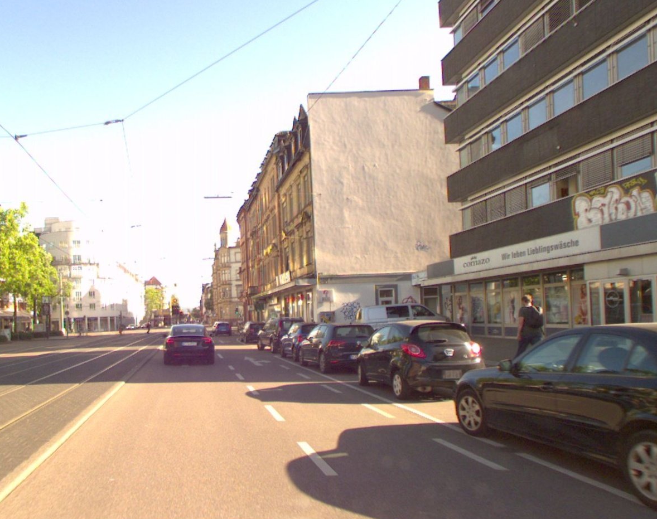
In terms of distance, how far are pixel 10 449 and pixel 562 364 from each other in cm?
636

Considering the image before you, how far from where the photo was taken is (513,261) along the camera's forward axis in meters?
24.3

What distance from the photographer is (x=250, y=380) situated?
549 inches

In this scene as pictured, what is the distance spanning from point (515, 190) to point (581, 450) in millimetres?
21567

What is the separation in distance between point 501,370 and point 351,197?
3035 centimetres

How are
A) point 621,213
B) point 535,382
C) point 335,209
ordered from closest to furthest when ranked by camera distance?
point 535,382 → point 621,213 → point 335,209

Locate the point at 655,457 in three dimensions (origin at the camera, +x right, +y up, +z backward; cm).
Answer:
(246, -157, -494)

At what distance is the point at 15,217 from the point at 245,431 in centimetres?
5418

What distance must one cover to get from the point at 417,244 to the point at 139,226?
20.3m

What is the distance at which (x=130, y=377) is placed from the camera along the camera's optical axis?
1390cm

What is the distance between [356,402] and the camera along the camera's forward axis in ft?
35.0

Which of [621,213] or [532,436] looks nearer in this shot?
[532,436]

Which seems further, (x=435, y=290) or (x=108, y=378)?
(x=435, y=290)

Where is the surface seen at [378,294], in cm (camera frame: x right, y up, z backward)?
(280, -229, -3650)

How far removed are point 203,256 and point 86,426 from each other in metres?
52.0

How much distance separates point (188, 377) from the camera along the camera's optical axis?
1439 centimetres

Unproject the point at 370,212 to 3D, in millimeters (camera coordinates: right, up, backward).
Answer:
(2218, 2864, -36965)

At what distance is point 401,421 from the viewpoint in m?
8.99

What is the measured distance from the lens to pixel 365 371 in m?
12.6

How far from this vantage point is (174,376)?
14652 mm

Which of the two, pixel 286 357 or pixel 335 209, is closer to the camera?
pixel 286 357

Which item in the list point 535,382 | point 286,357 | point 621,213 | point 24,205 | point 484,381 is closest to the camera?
point 535,382

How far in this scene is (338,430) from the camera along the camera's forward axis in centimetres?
799
